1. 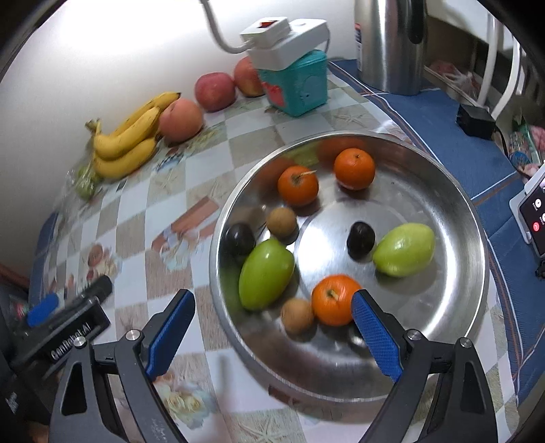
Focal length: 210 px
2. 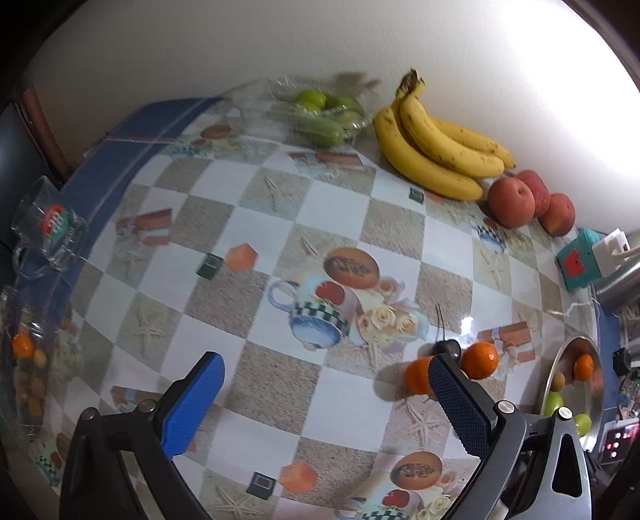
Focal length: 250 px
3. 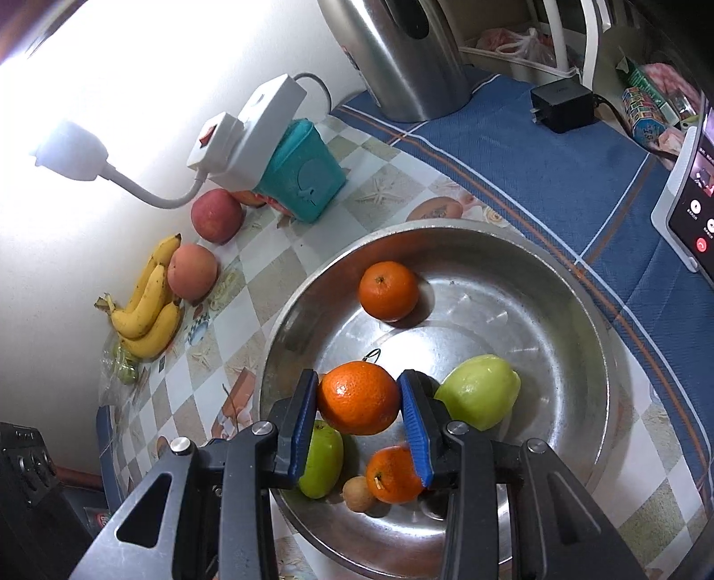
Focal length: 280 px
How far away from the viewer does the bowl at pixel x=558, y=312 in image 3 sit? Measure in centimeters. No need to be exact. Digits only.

13

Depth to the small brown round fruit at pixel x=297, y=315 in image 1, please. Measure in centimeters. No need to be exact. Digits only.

14

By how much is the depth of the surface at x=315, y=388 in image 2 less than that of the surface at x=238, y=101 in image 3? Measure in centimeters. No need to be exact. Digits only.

10

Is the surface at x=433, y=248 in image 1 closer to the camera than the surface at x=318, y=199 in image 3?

yes

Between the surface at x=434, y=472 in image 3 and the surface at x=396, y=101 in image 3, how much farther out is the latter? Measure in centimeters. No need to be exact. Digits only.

18

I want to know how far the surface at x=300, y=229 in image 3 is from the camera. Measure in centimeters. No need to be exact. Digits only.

28

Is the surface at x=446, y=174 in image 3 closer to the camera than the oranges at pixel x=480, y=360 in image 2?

no

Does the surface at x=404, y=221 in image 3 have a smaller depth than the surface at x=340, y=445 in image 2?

no

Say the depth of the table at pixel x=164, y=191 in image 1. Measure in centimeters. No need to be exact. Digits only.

25

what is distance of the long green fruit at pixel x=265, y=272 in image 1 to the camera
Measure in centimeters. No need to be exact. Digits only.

14

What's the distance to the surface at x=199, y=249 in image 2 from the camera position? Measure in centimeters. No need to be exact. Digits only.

22

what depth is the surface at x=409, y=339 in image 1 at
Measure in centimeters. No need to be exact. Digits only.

6

